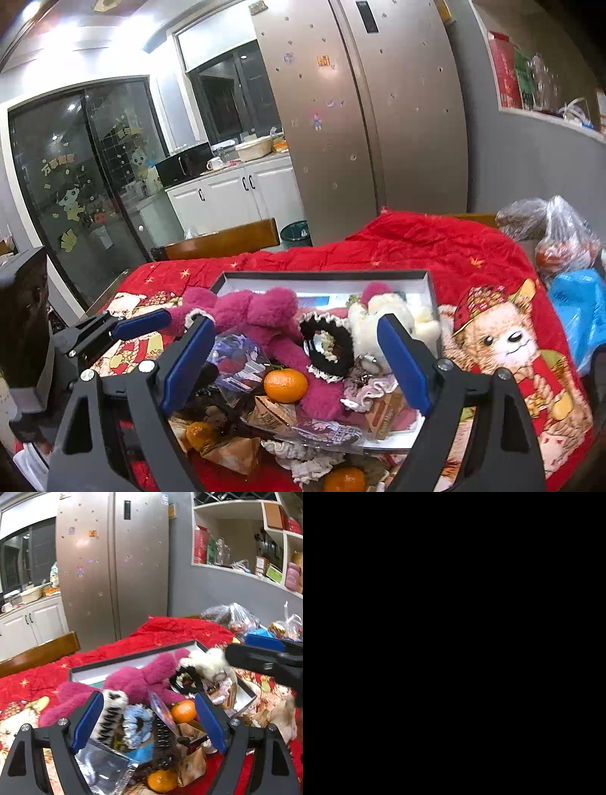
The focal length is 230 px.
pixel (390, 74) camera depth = 72.6 centimetres.
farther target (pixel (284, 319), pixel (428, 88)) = Pixel (428, 88).
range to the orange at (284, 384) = 18.0 centimetres.
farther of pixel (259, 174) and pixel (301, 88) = Pixel (259, 174).
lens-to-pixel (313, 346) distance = 21.4 centimetres.
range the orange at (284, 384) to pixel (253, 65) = 218.1 centimetres.
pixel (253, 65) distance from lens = 147.5 centimetres.
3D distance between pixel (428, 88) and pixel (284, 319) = 110.4 centimetres.
